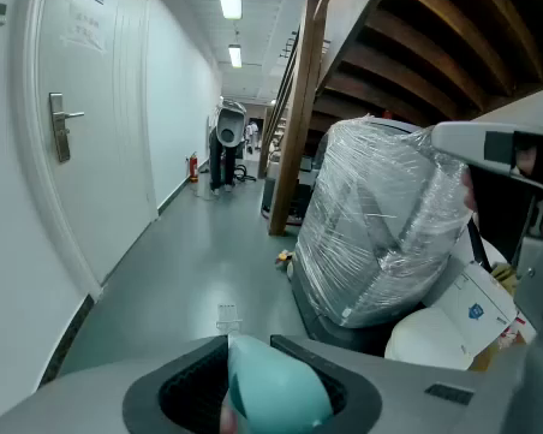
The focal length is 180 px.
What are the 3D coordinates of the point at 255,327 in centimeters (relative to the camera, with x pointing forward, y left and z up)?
(94.7, 8.4, -65.5)

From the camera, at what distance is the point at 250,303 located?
109.7cm

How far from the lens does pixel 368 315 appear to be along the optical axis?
0.73 m

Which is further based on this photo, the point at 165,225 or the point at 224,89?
the point at 224,89

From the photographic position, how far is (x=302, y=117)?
141.2 centimetres

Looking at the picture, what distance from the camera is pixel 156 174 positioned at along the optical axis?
175.8 centimetres

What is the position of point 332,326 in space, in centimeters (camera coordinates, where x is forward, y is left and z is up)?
(81.8, -33.0, -55.1)

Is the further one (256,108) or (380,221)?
(256,108)

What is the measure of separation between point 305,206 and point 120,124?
1921 millimetres

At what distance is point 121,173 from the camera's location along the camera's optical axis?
1126 millimetres

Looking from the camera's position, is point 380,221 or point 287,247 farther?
point 287,247

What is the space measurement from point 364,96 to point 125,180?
202.1 centimetres

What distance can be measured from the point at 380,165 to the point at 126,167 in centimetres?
164.3

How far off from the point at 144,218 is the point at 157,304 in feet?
3.31

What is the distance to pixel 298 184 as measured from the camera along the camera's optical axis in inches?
78.58

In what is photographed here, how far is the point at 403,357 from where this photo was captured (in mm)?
486

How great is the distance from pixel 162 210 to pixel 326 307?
2.04 m

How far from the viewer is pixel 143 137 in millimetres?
1369

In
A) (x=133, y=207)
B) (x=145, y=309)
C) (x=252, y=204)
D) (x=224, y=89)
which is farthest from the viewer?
(x=224, y=89)

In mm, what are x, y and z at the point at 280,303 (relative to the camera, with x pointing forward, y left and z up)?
(1144, -72, -585)

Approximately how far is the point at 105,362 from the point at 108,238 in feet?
2.77

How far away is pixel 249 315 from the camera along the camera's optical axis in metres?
1.02

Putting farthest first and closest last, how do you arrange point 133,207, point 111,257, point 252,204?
point 252,204 > point 133,207 > point 111,257
